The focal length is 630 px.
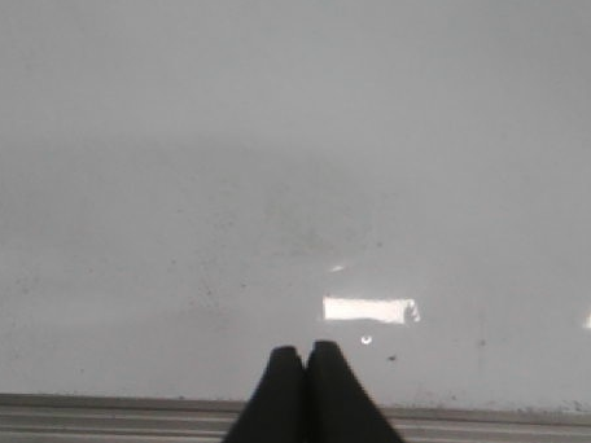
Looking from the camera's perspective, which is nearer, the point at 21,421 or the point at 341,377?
the point at 341,377

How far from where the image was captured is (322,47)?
16.4 cm

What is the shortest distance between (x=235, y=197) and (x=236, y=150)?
12mm

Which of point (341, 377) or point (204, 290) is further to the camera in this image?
point (204, 290)

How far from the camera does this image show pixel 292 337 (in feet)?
0.520

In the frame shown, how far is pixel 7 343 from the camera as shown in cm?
15.8

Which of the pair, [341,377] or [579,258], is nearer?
[341,377]

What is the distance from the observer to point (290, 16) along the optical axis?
0.542 feet

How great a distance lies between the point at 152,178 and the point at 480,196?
0.274 ft

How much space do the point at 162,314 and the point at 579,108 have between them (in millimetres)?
118

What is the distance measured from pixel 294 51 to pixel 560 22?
6.9cm

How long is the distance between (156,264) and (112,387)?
31 millimetres

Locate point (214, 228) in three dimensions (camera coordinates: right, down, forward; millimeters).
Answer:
(-21, 2, 161)

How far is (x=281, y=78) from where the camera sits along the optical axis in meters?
0.164

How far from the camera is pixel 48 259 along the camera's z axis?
16.0cm

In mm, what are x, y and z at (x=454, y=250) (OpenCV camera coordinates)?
(40, 7, 160)

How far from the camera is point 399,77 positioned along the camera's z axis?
16.4cm

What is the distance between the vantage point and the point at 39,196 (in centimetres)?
16.1

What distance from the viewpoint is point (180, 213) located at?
161mm

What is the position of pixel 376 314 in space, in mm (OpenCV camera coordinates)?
(20, 23, 159)
